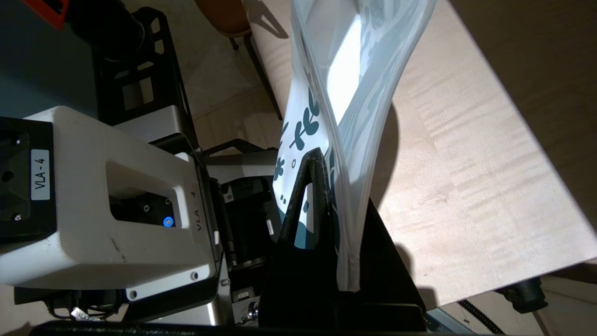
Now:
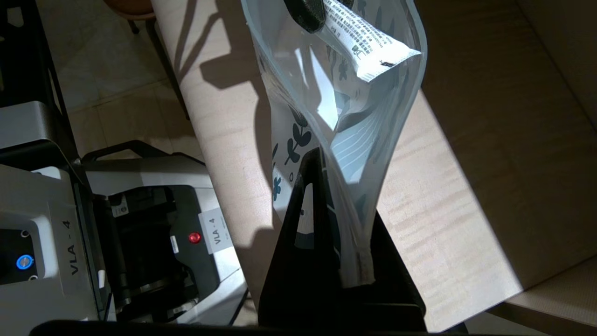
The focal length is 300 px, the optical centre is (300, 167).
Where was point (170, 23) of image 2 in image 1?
[262, 33]
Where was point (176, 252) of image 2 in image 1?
[271, 233]
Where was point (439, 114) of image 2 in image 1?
[506, 80]
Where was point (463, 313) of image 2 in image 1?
[531, 270]
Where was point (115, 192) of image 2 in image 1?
[224, 182]
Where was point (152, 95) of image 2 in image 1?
[250, 101]
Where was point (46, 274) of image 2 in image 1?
[182, 226]
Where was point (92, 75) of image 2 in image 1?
[204, 89]
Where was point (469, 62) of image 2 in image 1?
[544, 24]
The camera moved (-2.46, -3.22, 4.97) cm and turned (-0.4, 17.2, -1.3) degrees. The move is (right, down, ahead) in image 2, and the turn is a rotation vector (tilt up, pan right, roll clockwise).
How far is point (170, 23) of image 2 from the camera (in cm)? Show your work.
Same point in image 1: (262, 33)
Lens distortion: small
Corrected for the turn = (262, 33) rotated by (0.4, -17.2, 1.3) degrees = (167, 17)
Parallax in y = 17 - 23 = -6 px, too small to triangulate
Estimated depth: about 28.8 cm
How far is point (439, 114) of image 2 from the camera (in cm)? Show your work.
Same point in image 1: (506, 80)
Lens distortion: small
Corrected for the turn = (506, 80) rotated by (0.4, -17.2, 1.3) degrees = (395, 93)
Parallax in x = 395 - 439 = -44 px
Pixels from centre = 395 - 300 = 95 px
Depth = (focal length * move right - pixels from centre * move ahead) / parallax = (300 * (-2.46) - 95 * 4.97) / (-44) = (-738 - 472.15) / (-44) = -1210.15 / (-44) = 27.5 cm
